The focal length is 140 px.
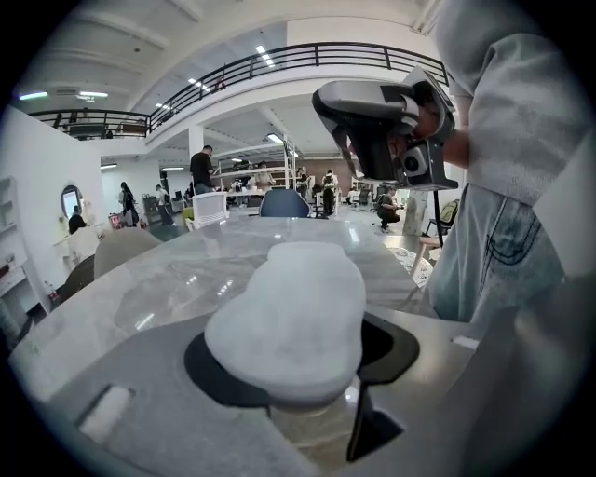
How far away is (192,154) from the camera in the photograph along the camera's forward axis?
2.365 metres

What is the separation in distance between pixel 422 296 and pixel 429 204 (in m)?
3.300

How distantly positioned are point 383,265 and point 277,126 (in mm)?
4088

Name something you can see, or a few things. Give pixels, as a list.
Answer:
- lid [288, 318]

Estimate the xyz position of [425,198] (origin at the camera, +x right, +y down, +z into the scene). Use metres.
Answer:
(2.690, -0.740, 2.392)

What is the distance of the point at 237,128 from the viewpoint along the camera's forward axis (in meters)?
3.275

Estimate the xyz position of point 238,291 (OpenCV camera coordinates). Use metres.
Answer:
(-0.096, 0.091, 0.201)

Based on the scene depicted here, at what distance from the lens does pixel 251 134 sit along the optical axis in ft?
12.707

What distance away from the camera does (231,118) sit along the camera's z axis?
2.689 m

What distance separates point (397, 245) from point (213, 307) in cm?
254.8

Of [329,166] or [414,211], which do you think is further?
[329,166]

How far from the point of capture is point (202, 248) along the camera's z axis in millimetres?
339

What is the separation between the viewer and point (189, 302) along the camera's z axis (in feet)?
0.549

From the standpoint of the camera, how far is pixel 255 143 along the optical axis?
473.2cm

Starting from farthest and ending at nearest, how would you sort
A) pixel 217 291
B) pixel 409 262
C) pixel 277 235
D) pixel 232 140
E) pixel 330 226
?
pixel 232 140 → pixel 409 262 → pixel 330 226 → pixel 277 235 → pixel 217 291

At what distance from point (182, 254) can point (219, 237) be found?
0.128m

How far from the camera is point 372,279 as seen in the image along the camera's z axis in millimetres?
221

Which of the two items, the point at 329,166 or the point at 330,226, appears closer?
the point at 330,226
